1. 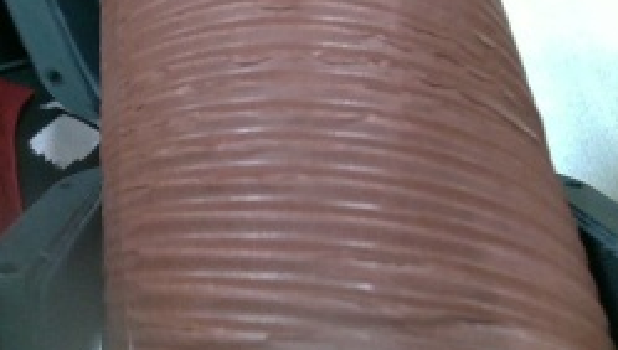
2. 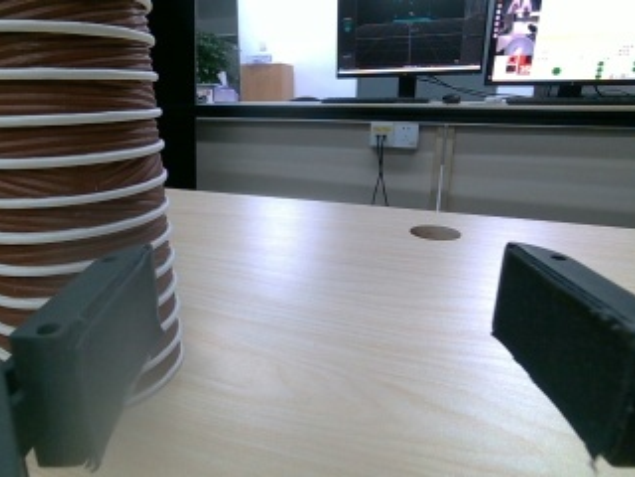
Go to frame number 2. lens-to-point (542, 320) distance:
9cm
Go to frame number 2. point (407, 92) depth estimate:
195cm
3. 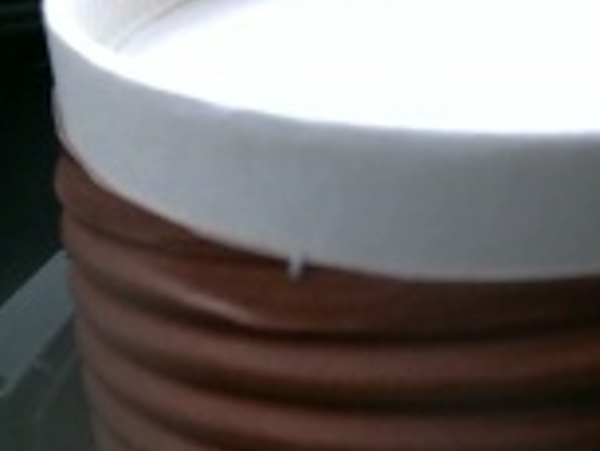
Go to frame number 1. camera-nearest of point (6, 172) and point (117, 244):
point (117, 244)
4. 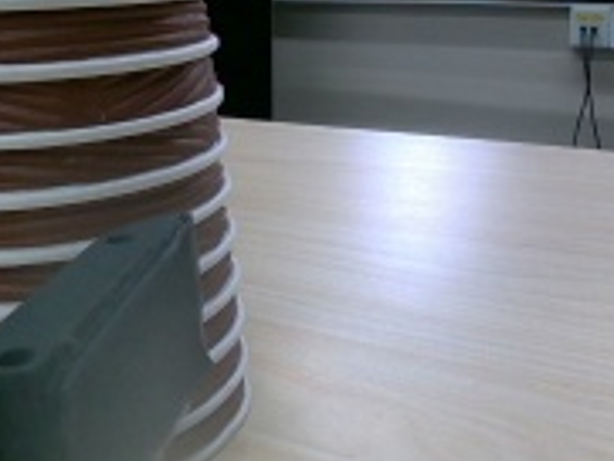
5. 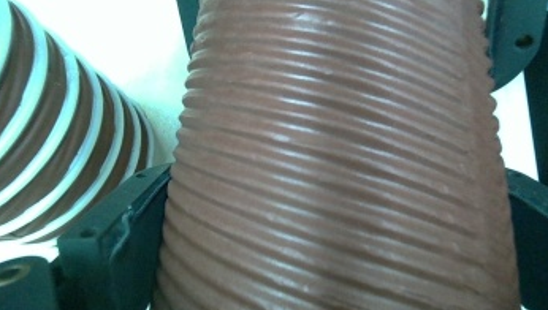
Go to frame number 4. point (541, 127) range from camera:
161cm
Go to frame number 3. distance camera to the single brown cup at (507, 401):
5cm
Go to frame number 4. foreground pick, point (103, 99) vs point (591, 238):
point (103, 99)
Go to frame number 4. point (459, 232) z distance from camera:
37cm
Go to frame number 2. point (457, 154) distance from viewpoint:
153cm
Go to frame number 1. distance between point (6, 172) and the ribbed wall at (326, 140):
26cm
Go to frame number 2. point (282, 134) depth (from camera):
172cm
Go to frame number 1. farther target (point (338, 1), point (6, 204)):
point (6, 204)
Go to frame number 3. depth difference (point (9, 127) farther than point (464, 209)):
127cm
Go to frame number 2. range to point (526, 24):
160cm
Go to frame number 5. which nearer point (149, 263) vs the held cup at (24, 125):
point (149, 263)
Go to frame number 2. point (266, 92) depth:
453cm
